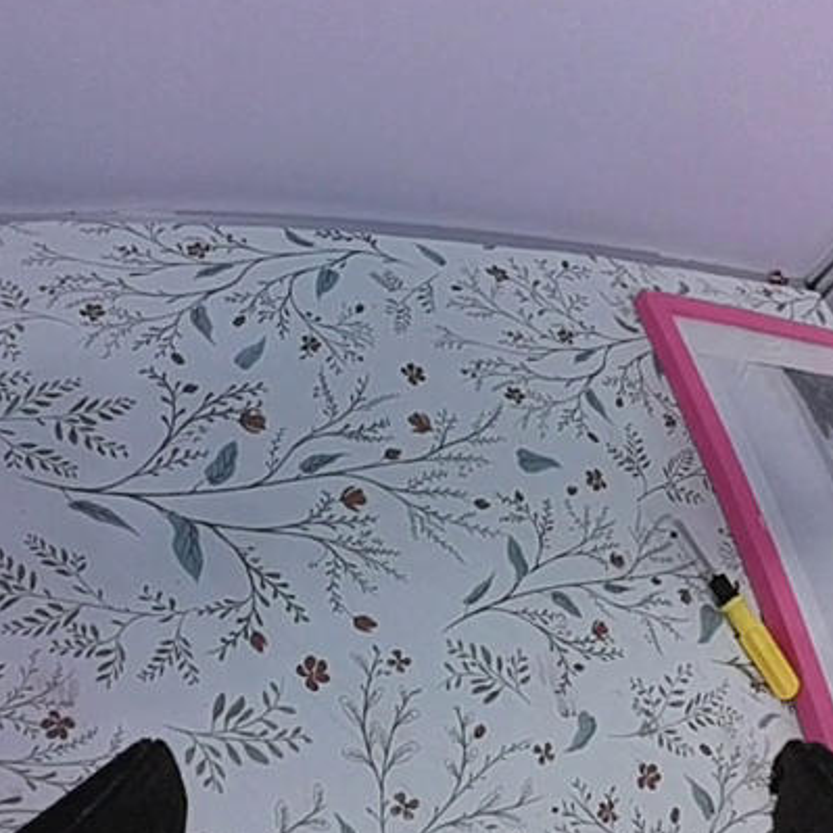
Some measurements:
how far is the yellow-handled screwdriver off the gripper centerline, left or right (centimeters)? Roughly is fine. 19 cm right, approximately.
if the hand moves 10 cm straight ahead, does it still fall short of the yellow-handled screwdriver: yes
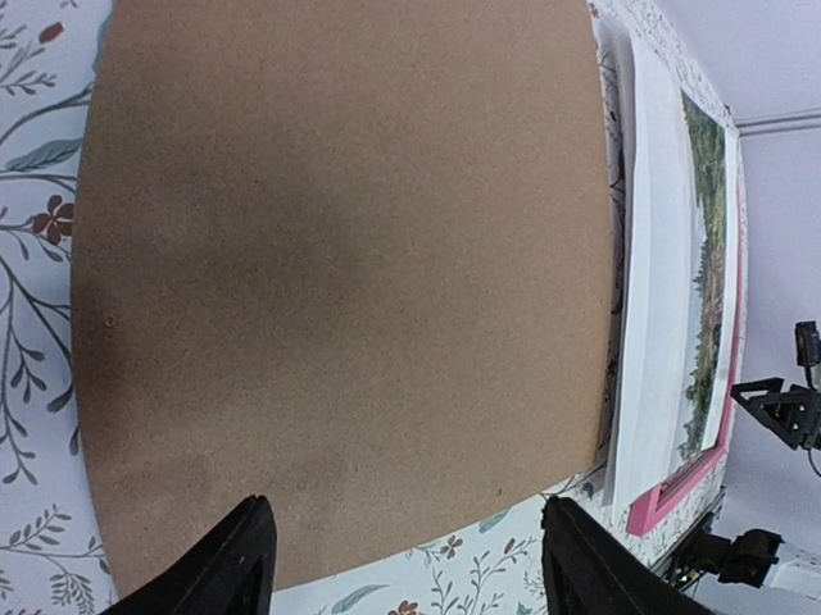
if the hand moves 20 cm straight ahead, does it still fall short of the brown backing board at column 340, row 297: no
